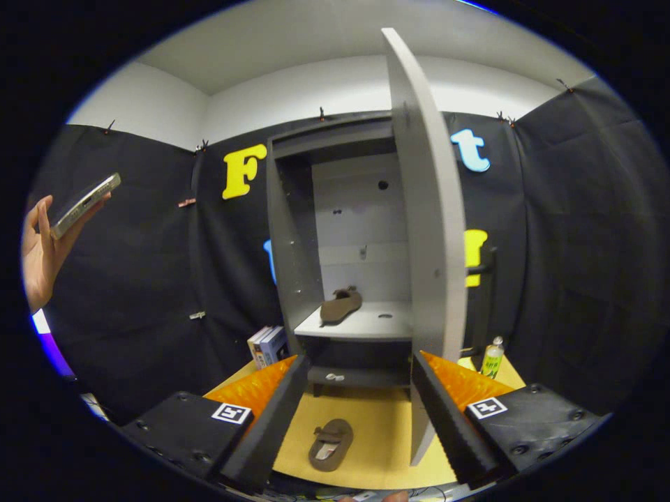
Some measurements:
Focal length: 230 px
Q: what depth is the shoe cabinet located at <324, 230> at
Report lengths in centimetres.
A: 81.0 cm
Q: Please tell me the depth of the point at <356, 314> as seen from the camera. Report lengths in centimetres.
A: 66.3 cm
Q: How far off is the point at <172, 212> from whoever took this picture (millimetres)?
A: 964 mm
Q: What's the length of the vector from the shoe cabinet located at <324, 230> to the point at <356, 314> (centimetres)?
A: 35.2 cm
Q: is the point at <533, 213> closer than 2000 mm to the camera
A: yes
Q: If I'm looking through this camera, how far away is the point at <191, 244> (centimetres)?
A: 106.7 cm
